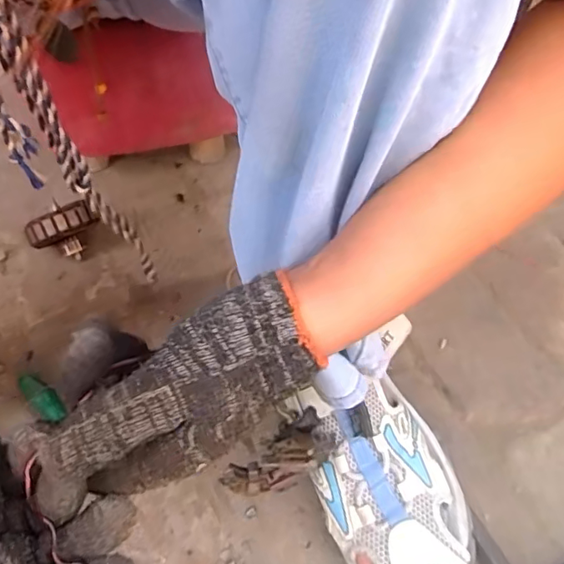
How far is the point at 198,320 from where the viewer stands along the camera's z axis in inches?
8.47

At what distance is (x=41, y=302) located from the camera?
21.30 inches

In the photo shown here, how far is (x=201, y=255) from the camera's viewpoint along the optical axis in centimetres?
59.5

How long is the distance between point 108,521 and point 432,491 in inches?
10.37

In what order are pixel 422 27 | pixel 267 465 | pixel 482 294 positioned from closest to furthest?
pixel 422 27
pixel 267 465
pixel 482 294

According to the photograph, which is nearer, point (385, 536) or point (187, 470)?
point (187, 470)

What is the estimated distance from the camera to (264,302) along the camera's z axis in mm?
217

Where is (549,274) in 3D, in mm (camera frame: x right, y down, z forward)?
(297, -10, 611)

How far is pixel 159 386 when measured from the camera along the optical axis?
8.00 inches

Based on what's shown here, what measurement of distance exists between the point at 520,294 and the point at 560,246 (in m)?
0.105

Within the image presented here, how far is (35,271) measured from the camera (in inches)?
22.30

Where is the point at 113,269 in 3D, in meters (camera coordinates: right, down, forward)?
(-0.189, -0.015, 0.577)

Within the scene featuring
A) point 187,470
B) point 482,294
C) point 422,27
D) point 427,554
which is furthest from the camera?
point 482,294

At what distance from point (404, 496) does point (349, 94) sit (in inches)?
12.37

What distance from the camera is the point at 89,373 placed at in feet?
0.775

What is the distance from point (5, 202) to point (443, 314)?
0.519 m

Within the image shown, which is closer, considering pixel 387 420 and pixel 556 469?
pixel 387 420

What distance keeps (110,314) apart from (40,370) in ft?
0.277

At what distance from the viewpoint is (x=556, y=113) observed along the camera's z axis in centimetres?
22.6

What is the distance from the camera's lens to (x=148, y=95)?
528 mm

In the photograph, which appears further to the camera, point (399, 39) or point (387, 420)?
point (387, 420)

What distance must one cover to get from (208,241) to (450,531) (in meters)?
0.368

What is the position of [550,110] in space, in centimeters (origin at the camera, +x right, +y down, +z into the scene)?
(11.2, -7.3, 22.5)
